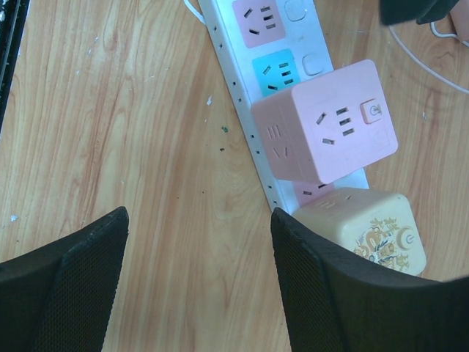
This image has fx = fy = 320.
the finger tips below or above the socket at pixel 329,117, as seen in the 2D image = below
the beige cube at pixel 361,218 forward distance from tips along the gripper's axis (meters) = 0.019
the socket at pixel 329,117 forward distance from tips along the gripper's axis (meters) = 0.058
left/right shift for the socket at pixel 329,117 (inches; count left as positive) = -2.8
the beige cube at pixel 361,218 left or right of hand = right
